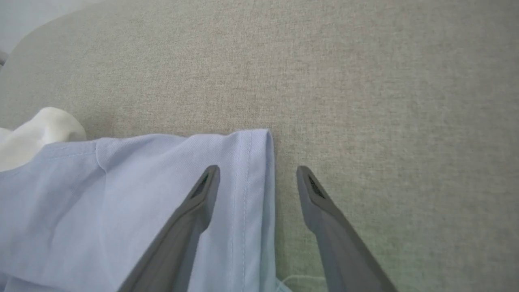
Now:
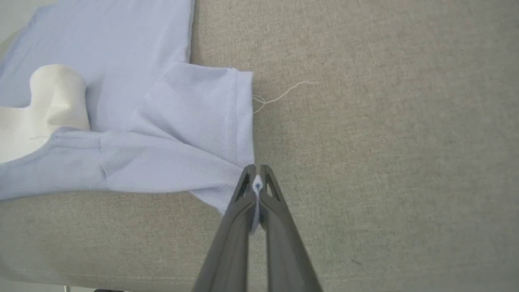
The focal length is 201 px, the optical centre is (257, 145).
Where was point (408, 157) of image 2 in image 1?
out of view
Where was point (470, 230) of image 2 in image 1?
out of view
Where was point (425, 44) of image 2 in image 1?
out of view
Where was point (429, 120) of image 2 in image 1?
out of view
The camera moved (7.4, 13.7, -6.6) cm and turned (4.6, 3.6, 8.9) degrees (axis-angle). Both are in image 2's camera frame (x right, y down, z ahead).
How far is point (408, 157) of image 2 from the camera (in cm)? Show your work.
In image 1: out of view, so can't triangulate
Depth by eye: about 13.8 cm
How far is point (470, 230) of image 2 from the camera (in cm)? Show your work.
In image 1: out of view, so can't triangulate
Depth by eye: about 12.6 cm
